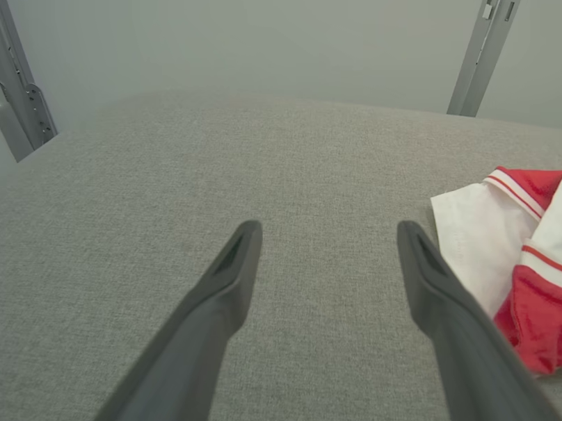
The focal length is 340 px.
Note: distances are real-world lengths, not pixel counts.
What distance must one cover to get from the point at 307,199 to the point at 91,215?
0.536ft

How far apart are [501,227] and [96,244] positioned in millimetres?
288

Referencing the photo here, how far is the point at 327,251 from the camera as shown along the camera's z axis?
0.777ft

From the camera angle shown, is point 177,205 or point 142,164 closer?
point 177,205

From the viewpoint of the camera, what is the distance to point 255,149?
0.342 m

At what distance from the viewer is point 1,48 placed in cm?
71.7

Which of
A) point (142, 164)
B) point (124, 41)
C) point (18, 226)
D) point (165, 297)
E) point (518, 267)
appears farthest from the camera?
point (124, 41)

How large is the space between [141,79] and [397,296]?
79.3 cm

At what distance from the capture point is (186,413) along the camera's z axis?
0.208 feet

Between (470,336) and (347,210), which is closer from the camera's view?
(470,336)

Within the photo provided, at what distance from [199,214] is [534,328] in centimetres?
22.5

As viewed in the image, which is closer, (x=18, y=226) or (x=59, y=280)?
(x=59, y=280)

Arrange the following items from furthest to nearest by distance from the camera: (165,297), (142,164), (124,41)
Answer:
1. (124,41)
2. (142,164)
3. (165,297)

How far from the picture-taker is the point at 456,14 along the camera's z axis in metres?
0.648

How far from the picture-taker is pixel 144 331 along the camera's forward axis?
7.75 inches

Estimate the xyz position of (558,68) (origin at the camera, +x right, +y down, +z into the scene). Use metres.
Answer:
(0.612, -0.316, 0.676)

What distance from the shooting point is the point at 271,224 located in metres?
0.257

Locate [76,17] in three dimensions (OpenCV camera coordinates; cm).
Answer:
(-42.4, -40.3, 73.5)

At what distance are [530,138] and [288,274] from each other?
38.0 centimetres

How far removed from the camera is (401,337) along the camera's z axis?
0.192 meters

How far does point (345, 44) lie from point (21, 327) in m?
0.715

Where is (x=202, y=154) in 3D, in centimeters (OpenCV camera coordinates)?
(-7.4, -5.4, 33.5)

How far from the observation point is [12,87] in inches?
30.15
